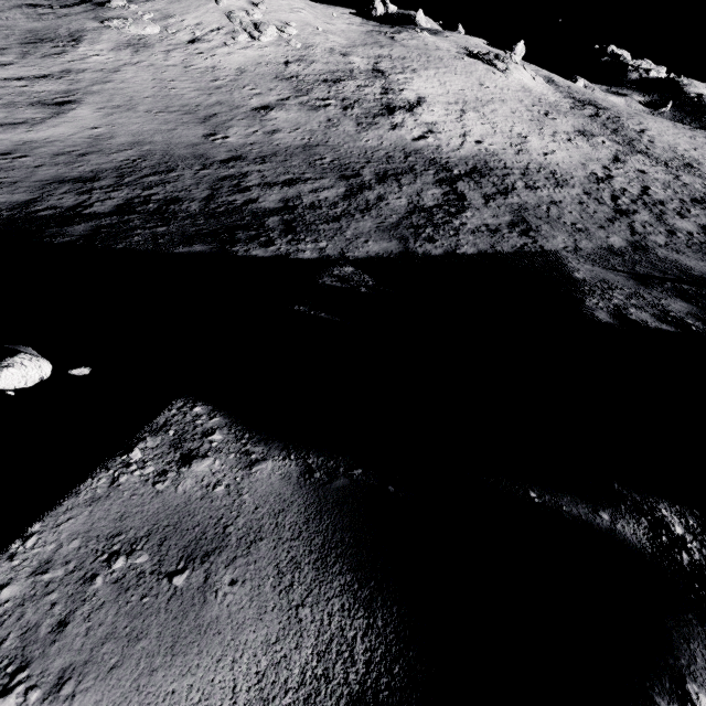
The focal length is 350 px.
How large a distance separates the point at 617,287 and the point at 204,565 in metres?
8.19

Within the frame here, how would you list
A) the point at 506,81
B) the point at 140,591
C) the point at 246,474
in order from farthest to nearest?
the point at 506,81
the point at 246,474
the point at 140,591

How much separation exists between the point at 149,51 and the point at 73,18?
638cm

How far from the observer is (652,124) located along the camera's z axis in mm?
33438

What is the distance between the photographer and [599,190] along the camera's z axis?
50.3ft

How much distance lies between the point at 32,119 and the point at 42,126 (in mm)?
766

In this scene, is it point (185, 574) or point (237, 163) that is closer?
point (185, 574)

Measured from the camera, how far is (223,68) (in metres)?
20.0

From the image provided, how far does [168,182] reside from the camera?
34.5 ft

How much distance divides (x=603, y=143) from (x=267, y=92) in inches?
881

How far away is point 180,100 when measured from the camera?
1623 centimetres

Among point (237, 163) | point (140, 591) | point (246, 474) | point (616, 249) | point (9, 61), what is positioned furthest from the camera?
point (9, 61)

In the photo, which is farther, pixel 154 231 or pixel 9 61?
pixel 9 61

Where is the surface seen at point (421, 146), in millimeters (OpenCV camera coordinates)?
(3256, -9769, 16672)

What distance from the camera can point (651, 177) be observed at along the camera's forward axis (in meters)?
19.0

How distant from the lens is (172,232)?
780 centimetres

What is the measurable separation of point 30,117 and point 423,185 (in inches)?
583

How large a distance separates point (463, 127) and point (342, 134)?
841 centimetres

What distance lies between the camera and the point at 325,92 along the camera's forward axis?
20.0m

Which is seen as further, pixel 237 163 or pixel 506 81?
pixel 506 81

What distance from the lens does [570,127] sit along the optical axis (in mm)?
26078

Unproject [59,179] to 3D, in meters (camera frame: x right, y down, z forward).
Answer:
(-8.21, -4.85, 9.86)

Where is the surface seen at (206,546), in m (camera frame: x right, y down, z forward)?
(-0.51, 0.67, 1.22)
